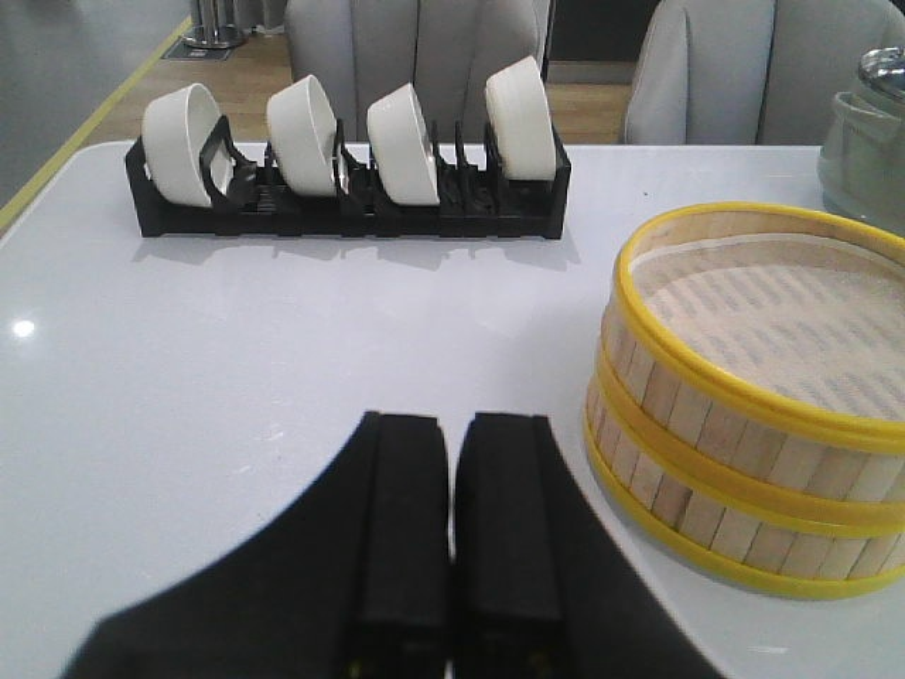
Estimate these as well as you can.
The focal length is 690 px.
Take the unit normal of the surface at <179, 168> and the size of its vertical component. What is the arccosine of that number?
85 degrees
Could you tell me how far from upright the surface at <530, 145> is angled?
1 degree
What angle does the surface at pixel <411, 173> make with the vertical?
9 degrees
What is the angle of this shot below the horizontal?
38 degrees
